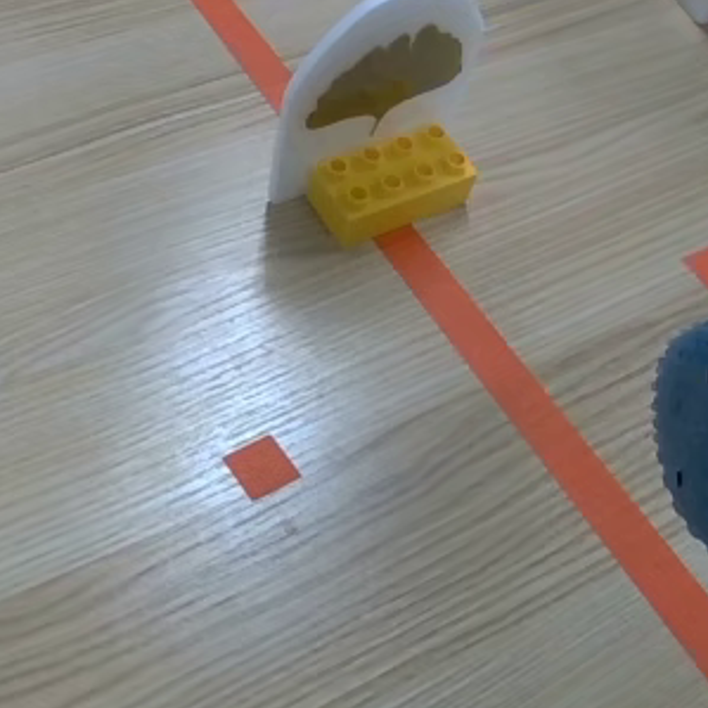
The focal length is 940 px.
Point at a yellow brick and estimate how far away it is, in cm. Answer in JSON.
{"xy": [413, 176], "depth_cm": 38.0}
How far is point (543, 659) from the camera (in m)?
0.295
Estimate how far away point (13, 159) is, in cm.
40.3
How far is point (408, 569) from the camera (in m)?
0.309
